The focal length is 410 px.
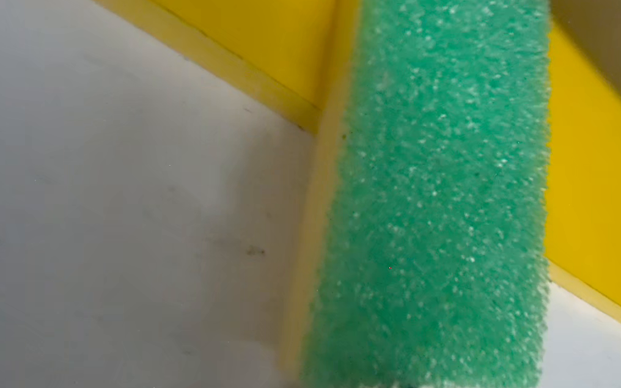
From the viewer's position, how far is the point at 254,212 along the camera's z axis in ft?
0.355

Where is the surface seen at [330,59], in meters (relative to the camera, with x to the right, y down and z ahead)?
(0.006, -0.034, 0.112)

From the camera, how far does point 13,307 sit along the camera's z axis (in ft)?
0.278

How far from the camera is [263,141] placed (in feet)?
0.370

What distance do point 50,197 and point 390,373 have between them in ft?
0.241

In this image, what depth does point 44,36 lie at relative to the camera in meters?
0.095

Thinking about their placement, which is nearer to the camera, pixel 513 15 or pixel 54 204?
pixel 54 204

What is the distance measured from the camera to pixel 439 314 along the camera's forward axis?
9.0 centimetres

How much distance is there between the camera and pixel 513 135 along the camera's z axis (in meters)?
0.109

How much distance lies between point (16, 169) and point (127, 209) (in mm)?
19

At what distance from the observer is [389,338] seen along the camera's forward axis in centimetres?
8.5

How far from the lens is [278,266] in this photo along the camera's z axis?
10.9 centimetres

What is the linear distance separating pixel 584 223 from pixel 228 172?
147 millimetres

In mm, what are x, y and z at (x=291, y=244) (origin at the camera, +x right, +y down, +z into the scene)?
(-4, 12, 111)

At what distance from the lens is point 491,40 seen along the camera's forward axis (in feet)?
0.362

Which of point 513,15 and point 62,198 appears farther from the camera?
point 513,15

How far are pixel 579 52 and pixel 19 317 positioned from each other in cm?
22.4

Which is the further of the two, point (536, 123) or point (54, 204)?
point (536, 123)

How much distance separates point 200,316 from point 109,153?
1.48 inches

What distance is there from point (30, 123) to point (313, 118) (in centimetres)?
5.8

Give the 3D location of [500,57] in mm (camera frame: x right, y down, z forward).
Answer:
(56, -38, 111)
